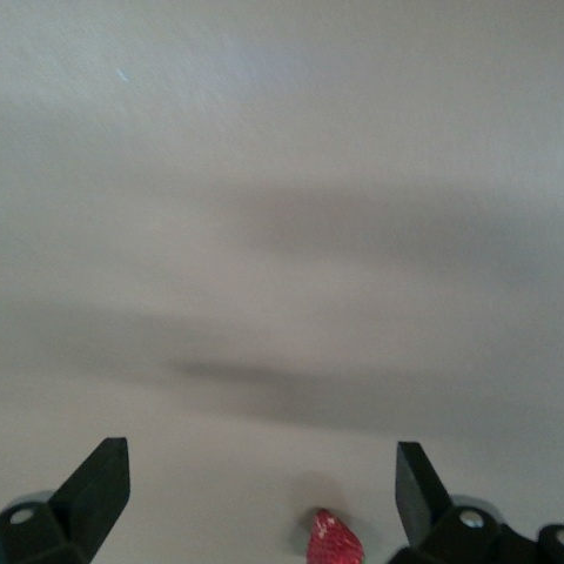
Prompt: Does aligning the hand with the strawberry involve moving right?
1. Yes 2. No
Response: 1

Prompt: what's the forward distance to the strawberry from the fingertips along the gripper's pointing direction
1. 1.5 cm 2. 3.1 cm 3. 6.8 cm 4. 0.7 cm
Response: 3

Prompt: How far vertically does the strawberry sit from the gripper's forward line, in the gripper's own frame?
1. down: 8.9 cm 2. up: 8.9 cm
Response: 1

